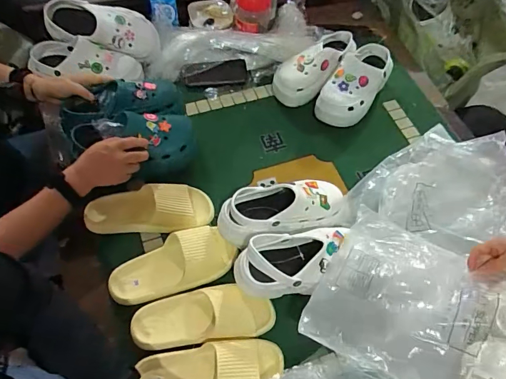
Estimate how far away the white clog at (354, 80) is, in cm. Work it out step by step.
Edges: (380, 44), (328, 125)
True span: about 23.4 cm
Span in pixels = sqrt((380 - 328)^2 + (125 - 44)^2) = 96 px
Focal length: about 380 px
Depth = focal length * true span / span in pixels = 380 * 23.4 / 96 = 92.6 cm
